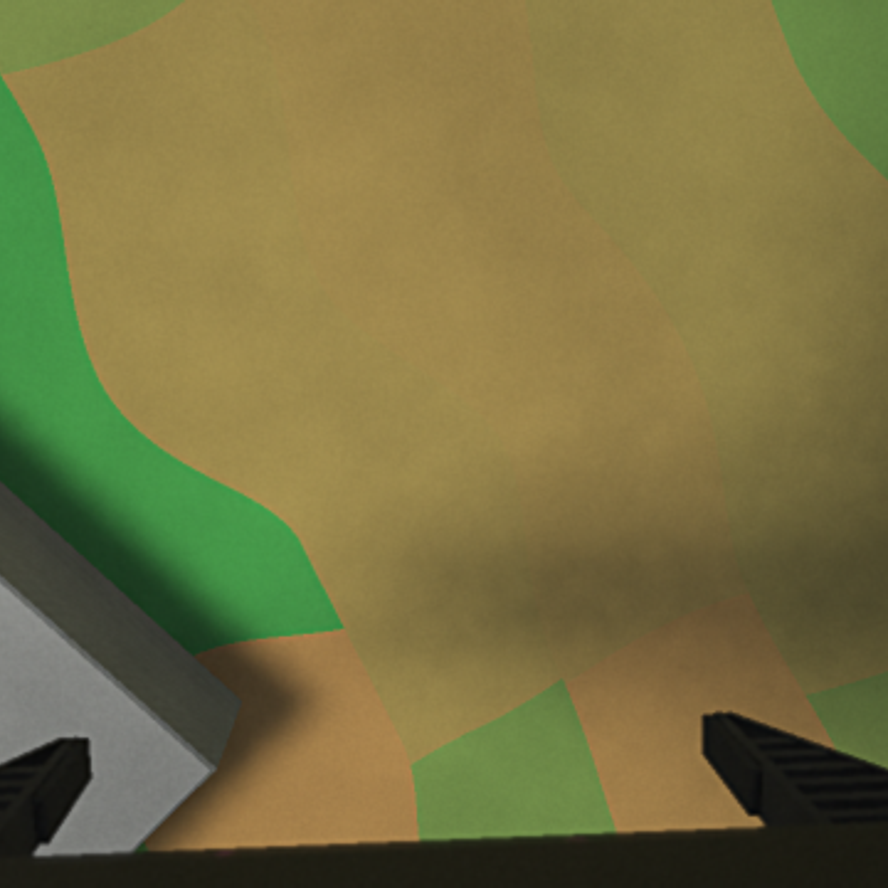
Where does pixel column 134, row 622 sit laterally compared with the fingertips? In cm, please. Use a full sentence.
The horizontal offset in the image from the tool tip to pixel column 134, row 622 is 6.0 cm to the left.
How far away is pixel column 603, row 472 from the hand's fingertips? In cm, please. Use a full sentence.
The straight-line distance between the gripper tips and pixel column 603, row 472 is 10.0 cm.
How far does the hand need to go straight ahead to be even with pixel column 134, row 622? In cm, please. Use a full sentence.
In the pointing direction, the distance still to close between the jaws and pixel column 134, row 622 is 7.2 cm.
